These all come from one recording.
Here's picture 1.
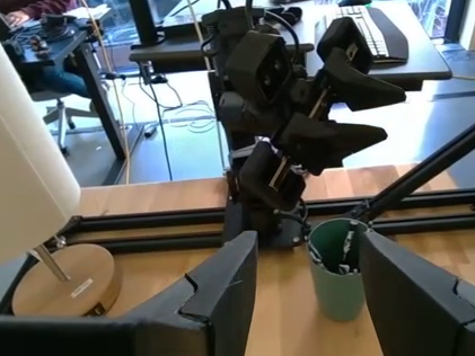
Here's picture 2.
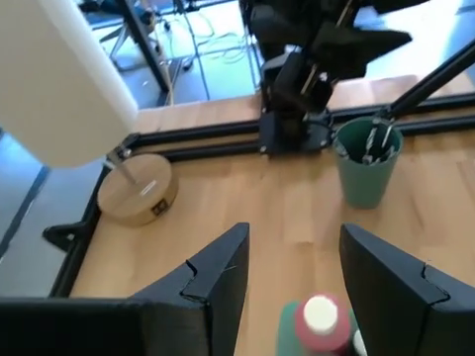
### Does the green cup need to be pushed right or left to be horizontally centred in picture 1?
Left.

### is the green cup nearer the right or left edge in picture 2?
Right.

